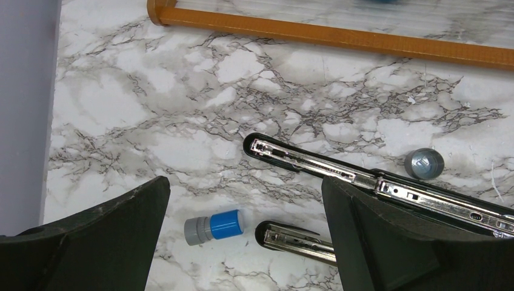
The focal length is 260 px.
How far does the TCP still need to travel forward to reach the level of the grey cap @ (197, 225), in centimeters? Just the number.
3.7
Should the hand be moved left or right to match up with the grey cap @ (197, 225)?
left
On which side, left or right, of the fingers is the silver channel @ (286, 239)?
right
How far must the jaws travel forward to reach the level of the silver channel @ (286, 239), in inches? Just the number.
0.7
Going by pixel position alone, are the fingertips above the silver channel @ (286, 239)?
yes
